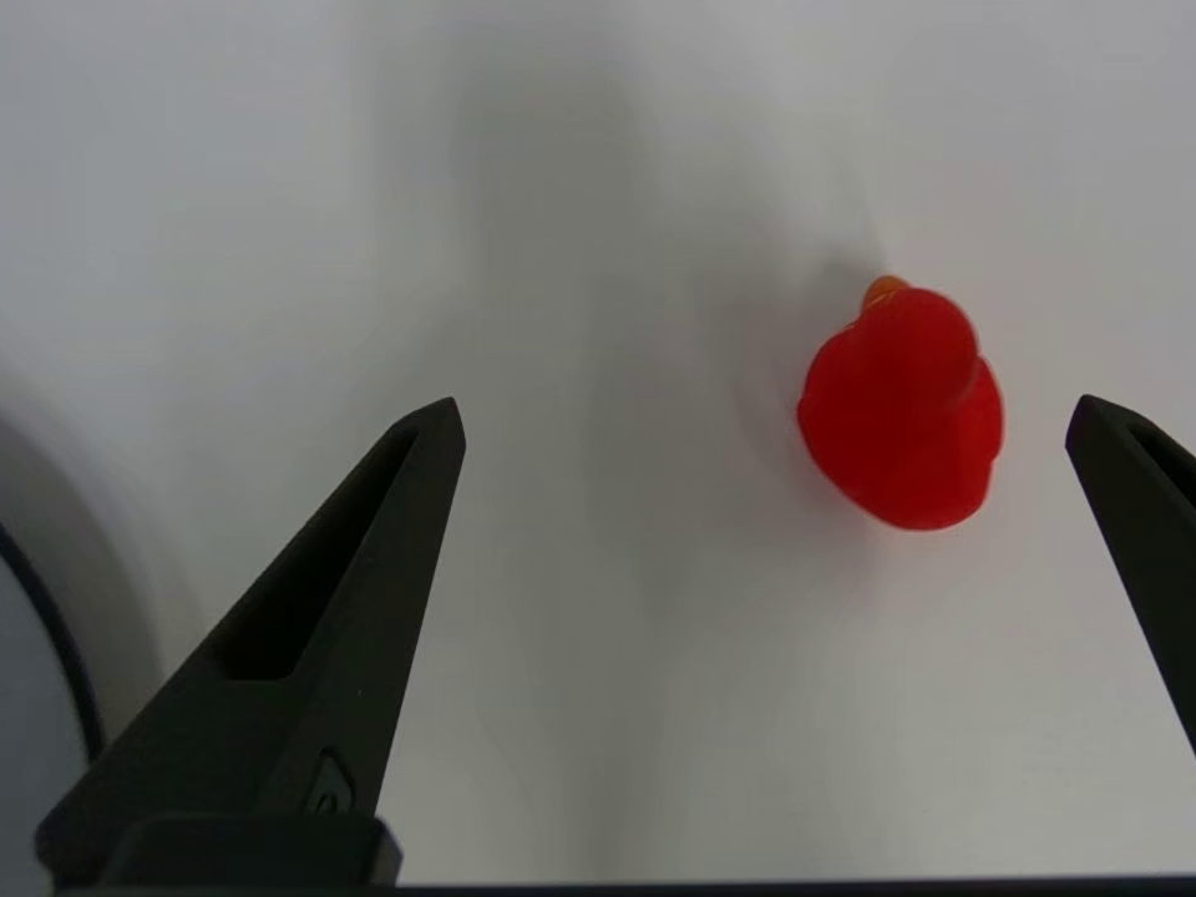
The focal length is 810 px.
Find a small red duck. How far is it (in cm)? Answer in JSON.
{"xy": [900, 417], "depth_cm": 16.3}
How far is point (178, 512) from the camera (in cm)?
18.2
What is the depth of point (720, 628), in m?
0.186
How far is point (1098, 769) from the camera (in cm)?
18.4
